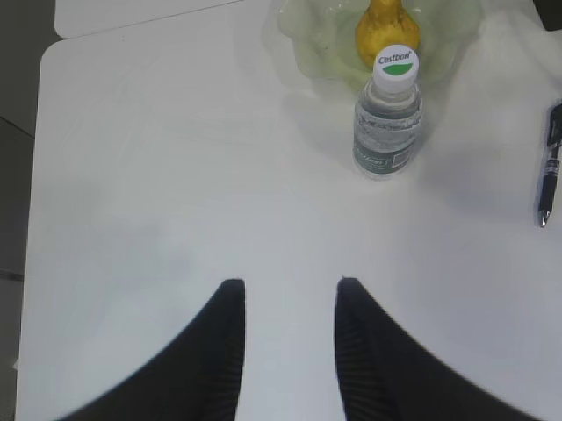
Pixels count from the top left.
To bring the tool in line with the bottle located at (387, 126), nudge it right.
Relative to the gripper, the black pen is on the right.
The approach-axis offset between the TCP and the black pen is 0.341 m.
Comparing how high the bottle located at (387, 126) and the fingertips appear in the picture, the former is higher.
